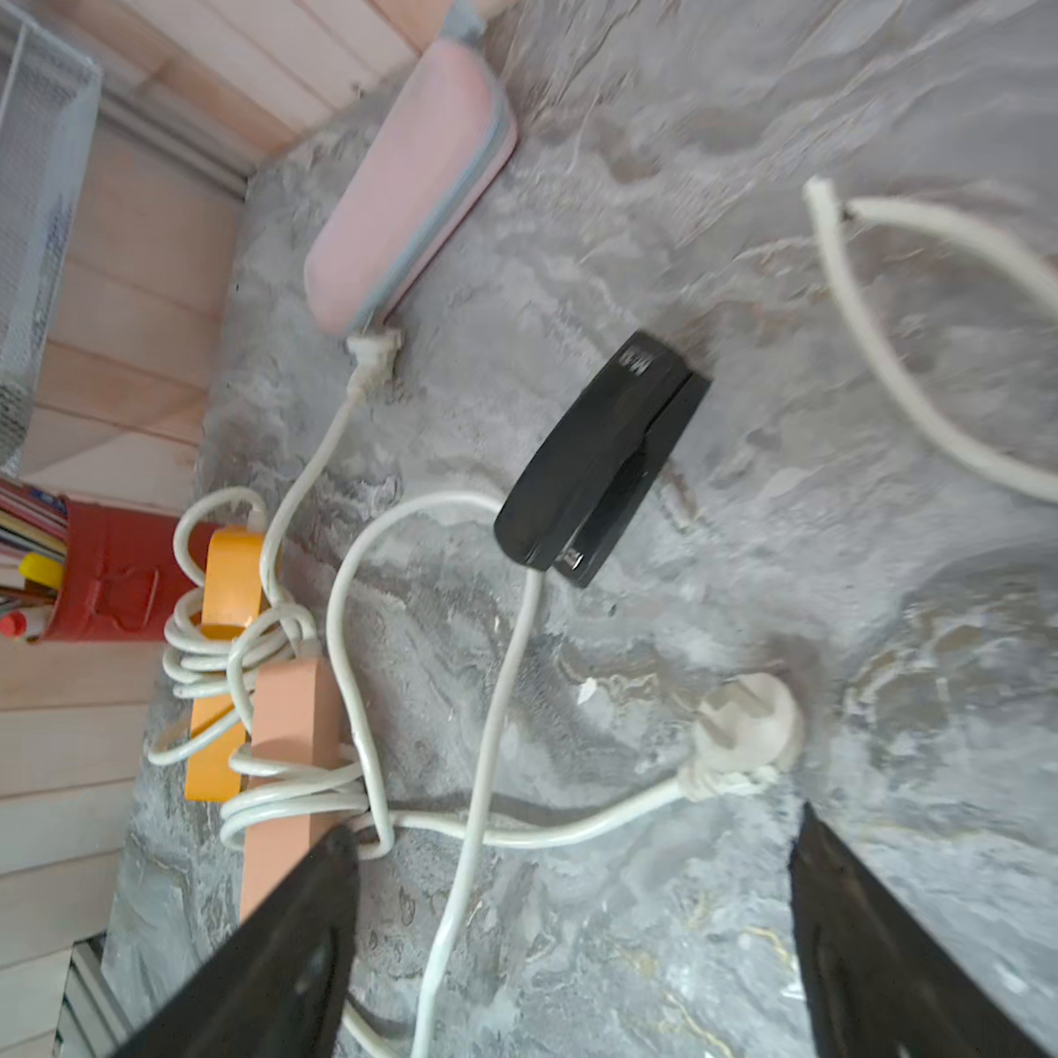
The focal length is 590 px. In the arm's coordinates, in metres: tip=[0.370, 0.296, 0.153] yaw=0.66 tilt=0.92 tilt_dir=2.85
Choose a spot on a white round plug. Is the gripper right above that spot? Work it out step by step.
White round plug: pixel (748, 723)
Where the gripper would land: (825, 764)
Gap right in the image ≈ -0.019 m
Gap up in the image ≈ 0.013 m
Image right, in the arm's axes = (cos(yaw), sin(yaw)) = (cos(0.66), sin(0.66)) = (0.790, 0.613)
Image up, in the arm's axes = (-sin(yaw), cos(yaw)) = (-0.613, 0.790)
Move = gap right × image right + gap up × image up = -0.019 × (0.790, 0.613) + 0.013 × (-0.613, 0.790) = (-0.023, -0.001) m
New position = tip + move = (0.370, 0.296) + (-0.023, -0.001) = (0.347, 0.295) m
Distance to move = √((-0.023)² + (-0.001)²) = 0.023 m
Lined up (within 0.02 m)? 0.023 ≥ 0.02, so no
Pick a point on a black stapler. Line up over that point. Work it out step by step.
Black stapler: pixel (606, 458)
Where the gripper would land: (825, 764)
Gap right in the image ≈ -0.060 m
Gap up in the image ≈ 0.102 m
Image right, in the arm's axes = (cos(yaw), sin(yaw)) = (cos(0.66), sin(0.66)) = (0.790, 0.613)
Image up, in the arm's axes = (-sin(yaw), cos(yaw)) = (-0.613, 0.790)
Move = gap right × image right + gap up × image up = -0.060 × (0.790, 0.613) + 0.102 × (-0.613, 0.790) = (-0.110, 0.044) m
New position = tip + move = (0.370, 0.296) + (-0.110, 0.044) = (0.260, 0.340) m
Distance to move = √((-0.110)² + 0.044²) = 0.118 m
Lined up already (within 0.02 m)? 0.118 ≥ 0.02, so no
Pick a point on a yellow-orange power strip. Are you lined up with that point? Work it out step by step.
Yellow-orange power strip: pixel (233, 560)
Where the gripper would land: (825, 764)
Gap right in the image ≈ -0.307 m
Gap up in the image ≈ 0.087 m
Image right, in the arm's axes = (cos(yaw), sin(yaw)) = (cos(0.66), sin(0.66)) = (0.790, 0.613)
Image up, in the arm's axes = (-sin(yaw), cos(yaw)) = (-0.613, 0.790)
Move = gap right × image right + gap up × image up = -0.307 × (0.790, 0.613) + 0.087 × (-0.613, 0.790) = (-0.296, -0.119) m
New position = tip + move = (0.370, 0.296) + (-0.296, -0.119) = (0.074, 0.177) m
Distance to move = √((-0.296)² + (-0.119)²) = 0.319 m
Lined up (within 0.02 m)? 0.319 ≥ 0.02, so no
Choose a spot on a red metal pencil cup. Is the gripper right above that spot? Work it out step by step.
Red metal pencil cup: pixel (114, 576)
Where the gripper would land: (825, 764)
Gap right in the image ≈ -0.417 m
Gap up in the image ≈ 0.084 m
Image right, in the arm's axes = (cos(yaw), sin(yaw)) = (cos(0.66), sin(0.66)) = (0.790, 0.613)
Image up, in the arm's axes = (-sin(yaw), cos(yaw)) = (-0.613, 0.790)
Move = gap right × image right + gap up × image up = -0.417 × (0.790, 0.613) + 0.084 × (-0.613, 0.790) = (-0.381, -0.189) m
New position = tip + move = (0.370, 0.296) + (-0.381, -0.189) = (-0.011, 0.107) m
Distance to move = √((-0.381)² + (-0.189)²) = 0.425 m
Lined up (within 0.02 m)? 0.425 ≥ 0.02, so no
